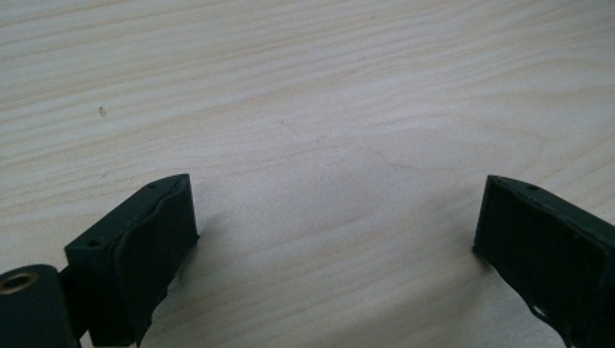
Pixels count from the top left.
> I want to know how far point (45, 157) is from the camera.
Approximately 114 millimetres.
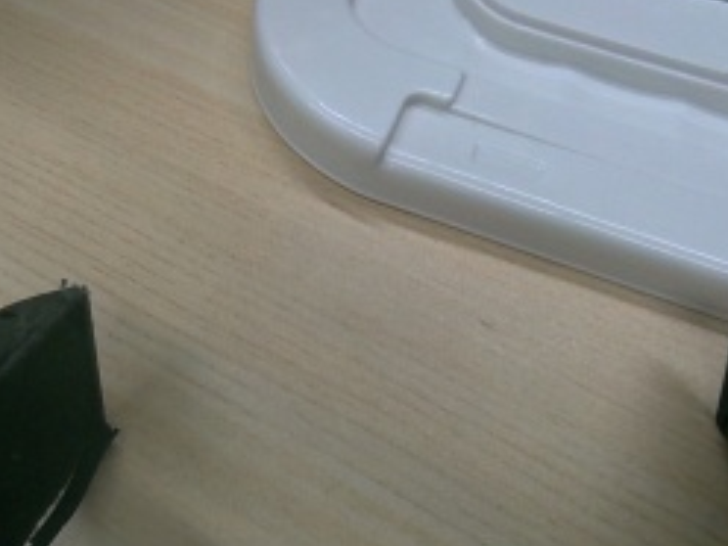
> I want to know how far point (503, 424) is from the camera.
Approximately 97 millimetres.
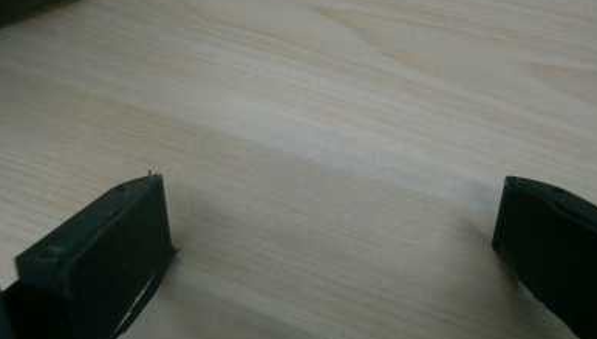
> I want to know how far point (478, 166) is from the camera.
Approximately 106 millimetres.
